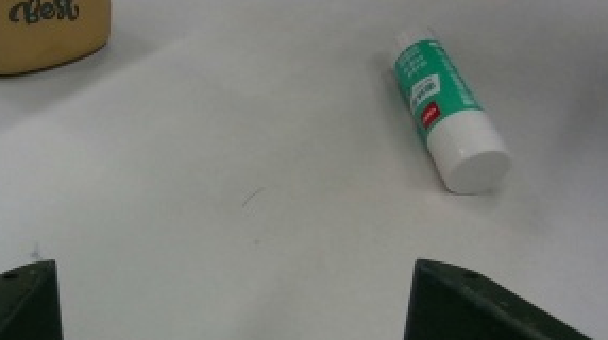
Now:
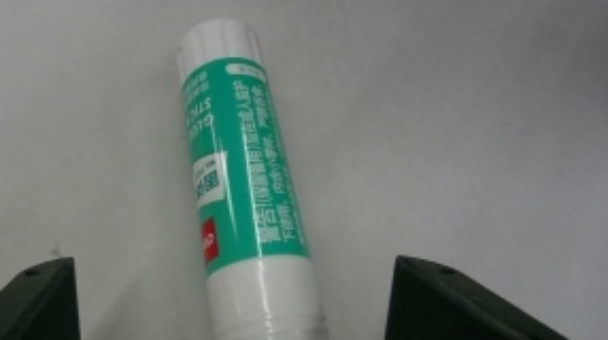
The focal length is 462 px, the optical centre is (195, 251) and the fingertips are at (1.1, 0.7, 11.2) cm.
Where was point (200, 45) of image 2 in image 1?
[410, 36]
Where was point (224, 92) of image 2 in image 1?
[430, 51]
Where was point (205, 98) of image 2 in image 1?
[418, 55]
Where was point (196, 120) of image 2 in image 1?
[414, 66]
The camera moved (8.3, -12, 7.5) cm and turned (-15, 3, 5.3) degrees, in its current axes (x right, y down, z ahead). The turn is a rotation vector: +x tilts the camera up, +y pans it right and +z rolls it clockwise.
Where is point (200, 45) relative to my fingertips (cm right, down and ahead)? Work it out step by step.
Match in image 1: (410, 36)
Lens distortion: small
Corrected for the turn = (410, 36) rotated by (15, -3, -5.3) degrees = (388, -151)
Disparity in y = -151 - 45 = -196 px
Pixels from centre = -151 - 251 = -402 px
Depth = (focal length · move down - pixels from centre · move ahead) / disparity = (462 · (-12) - (-402) · 7.5) / (-196) = (-5544 - (-3015)) / (-196) = -2529 / (-196) = 12.9 cm
Right of the camera = (x - centre x) · depth / focal length = (200 - 195) · 12.9 / 462 = 0.1 cm
Down from the camera = (y - centre y) · depth / focal length = (45 - 251) · 12.9 / 462 = -5.8 cm
Offset = (right, down, depth) - fingertips = (0.1, -5.8, 12.9) - (1.1, 0.7, 11.2) = (-1.0, -6.5, 1.7) cm
Between the fingers? no
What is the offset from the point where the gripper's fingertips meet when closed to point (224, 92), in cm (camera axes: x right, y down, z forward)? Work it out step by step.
Match in image 1: (430, 51)
Lens distortion: small
Corrected for the turn = (430, 51) rotated by (15, -3, -5.3) degrees = (410, -132)
Disparity in y = -132 - 92 = -224 px
Pixels from centre = -132 - 251 = -383 px
Depth = (focal length · move down - pixels from centre · move ahead) / disparity = (462 · (-12) - (-383) · 7.5) / (-224) = (-5544 - (-2872.5)) / (-224) = -2671.5 / (-224) = 11.9 cm
Right of the camera = (x - centre x) · depth / focal length = (224 - 195) · 11.9 / 462 = 0.7 cm
Down from the camera = (y - centre y) · depth / focal length = (92 - 251) · 11.9 / 462 = -4.1 cm
Offset = (right, down, depth) - fingertips = (0.7, -4.1, 11.9) - (1.1, 0.7, 11.2) = (-0.4, -4.8, 0.7) cm
Between the fingers? no
